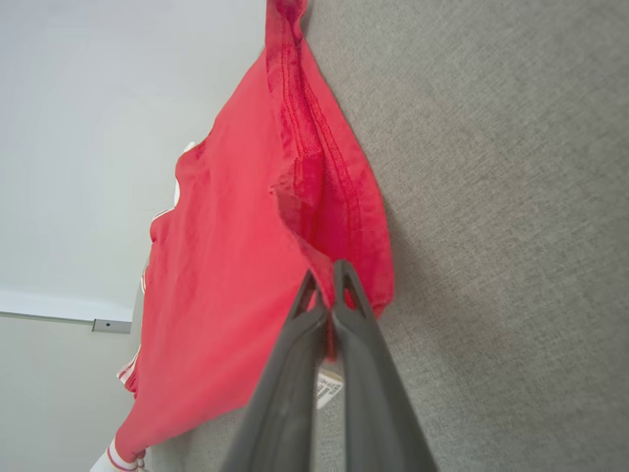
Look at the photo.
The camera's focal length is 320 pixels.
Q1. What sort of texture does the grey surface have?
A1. A fine, speckled, fabric-like texture

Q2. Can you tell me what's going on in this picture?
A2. A gripper is pinching the edge of a piece of red fabric that lies on a grey textured surface beside a pale wall or panel.

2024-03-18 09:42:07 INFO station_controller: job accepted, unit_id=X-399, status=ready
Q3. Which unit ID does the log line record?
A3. X-399

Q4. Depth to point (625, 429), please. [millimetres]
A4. It's 69 mm away.

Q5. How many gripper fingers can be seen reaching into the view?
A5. There are two gripper fingers.

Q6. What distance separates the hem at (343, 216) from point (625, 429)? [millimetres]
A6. ~114 mm

